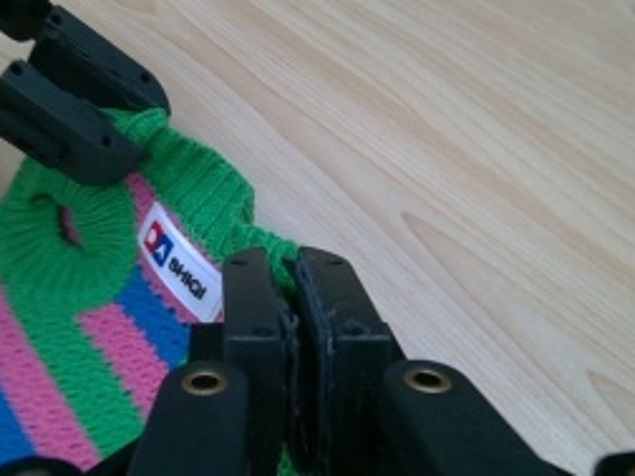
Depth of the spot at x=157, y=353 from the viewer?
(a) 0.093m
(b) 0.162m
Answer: b
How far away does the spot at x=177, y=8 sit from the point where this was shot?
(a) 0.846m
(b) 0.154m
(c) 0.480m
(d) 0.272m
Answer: d
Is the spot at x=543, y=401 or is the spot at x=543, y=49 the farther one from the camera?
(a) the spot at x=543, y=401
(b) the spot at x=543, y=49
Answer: b
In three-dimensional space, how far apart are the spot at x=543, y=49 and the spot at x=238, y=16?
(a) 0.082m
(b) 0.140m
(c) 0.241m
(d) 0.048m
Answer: b
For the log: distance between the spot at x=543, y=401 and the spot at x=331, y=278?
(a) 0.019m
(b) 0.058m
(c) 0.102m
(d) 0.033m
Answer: c
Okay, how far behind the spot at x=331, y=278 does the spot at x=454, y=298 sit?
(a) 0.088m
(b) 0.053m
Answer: a
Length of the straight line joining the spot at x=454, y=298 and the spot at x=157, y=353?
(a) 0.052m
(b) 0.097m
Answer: b
